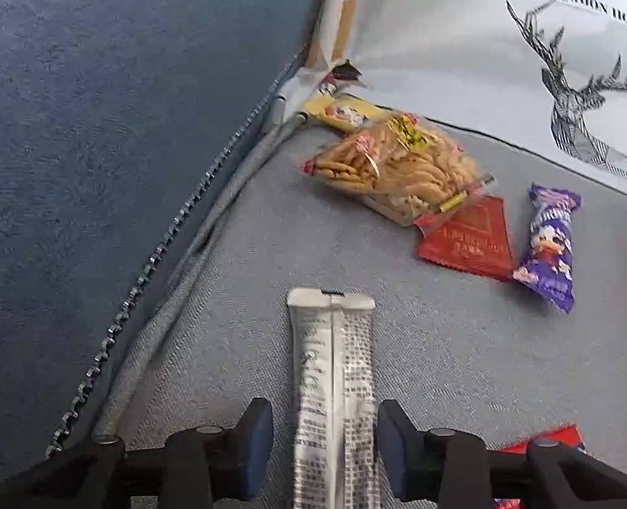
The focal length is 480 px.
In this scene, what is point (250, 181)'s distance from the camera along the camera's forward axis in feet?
0.893

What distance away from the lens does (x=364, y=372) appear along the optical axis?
0.545 ft

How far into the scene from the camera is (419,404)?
0.188 meters

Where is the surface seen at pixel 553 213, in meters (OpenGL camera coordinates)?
(0.147, 0.028, -0.267)

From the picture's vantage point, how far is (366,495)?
0.132 m

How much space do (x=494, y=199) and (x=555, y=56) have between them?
0.749ft

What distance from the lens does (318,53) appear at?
0.367 m

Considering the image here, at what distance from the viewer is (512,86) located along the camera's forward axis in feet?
1.374

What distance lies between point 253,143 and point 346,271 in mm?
111

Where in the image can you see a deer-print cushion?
(583, 81)

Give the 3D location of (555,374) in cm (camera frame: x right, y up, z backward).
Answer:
(12.0, -5.8, -20.7)

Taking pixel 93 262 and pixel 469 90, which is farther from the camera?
pixel 469 90

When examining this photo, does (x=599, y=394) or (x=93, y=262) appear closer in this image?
(x=93, y=262)

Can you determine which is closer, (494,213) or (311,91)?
(494,213)

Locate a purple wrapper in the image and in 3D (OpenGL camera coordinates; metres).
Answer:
(551,246), at (0.133, 0.006, -0.243)

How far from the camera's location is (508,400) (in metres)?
0.194

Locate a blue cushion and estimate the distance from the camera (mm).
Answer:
[22,125], 93 mm

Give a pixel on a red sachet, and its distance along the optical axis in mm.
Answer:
[468,240], 253 mm

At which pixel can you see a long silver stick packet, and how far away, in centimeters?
(334, 412), 15.2 centimeters

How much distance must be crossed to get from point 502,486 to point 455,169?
200 mm

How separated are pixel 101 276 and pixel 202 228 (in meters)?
0.098

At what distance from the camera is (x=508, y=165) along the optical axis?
1.102 feet
